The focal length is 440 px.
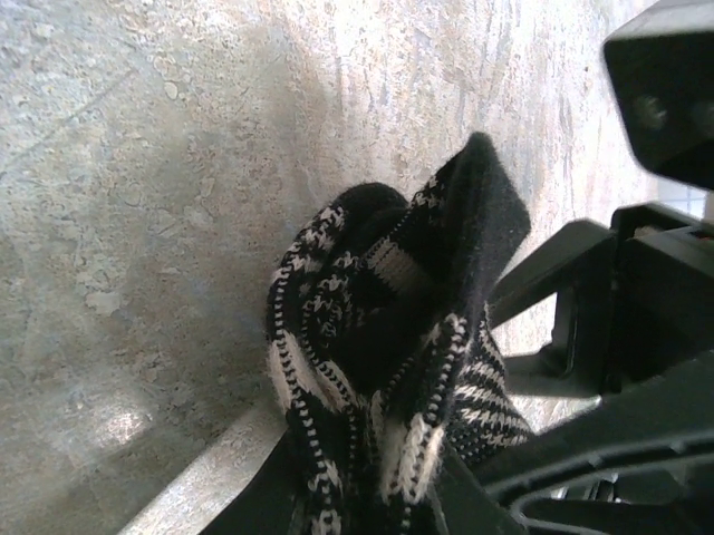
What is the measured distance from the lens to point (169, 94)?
8.4cm

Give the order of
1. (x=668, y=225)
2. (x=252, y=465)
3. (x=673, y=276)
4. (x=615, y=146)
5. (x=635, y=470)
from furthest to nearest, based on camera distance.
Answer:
(x=615, y=146) → (x=668, y=225) → (x=673, y=276) → (x=635, y=470) → (x=252, y=465)

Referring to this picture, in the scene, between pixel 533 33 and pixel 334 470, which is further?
pixel 533 33

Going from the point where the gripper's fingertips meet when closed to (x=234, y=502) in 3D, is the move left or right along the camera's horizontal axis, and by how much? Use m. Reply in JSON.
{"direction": "left", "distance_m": 0.018}

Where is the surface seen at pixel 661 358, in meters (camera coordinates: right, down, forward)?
(0.093, 0.027, 0.131)

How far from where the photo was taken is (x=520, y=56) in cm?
19.1

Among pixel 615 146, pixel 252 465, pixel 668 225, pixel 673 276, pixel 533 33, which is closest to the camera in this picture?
pixel 252 465

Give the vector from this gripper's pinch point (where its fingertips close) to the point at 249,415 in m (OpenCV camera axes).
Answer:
(-0.026, 0.002, 0.007)

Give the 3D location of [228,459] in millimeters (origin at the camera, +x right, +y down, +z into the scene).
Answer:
(-29, 43, 99)

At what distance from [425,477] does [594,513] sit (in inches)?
2.64

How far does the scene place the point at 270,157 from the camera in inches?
4.01

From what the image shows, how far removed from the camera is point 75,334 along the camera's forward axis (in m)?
0.076

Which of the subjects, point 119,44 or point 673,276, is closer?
point 119,44

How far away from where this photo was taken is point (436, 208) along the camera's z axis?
8.5 cm

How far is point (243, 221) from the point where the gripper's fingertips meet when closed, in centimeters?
5.1

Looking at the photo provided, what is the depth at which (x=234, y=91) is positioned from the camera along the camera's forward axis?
94mm

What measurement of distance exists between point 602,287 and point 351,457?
0.106 meters

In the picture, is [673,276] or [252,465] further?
[673,276]

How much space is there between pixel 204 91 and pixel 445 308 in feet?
0.213

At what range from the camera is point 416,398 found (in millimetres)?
67

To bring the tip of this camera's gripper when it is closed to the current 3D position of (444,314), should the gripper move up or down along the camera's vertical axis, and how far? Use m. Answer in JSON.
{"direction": "up", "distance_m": 0.026}

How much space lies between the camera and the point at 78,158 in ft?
0.242

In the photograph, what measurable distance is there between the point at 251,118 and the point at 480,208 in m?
0.056

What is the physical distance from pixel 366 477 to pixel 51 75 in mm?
84

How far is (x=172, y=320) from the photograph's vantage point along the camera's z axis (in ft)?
0.288

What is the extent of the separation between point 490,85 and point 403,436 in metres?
0.153

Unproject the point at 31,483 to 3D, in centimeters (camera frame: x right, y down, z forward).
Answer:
(-5.4, 3.6, 7.3)
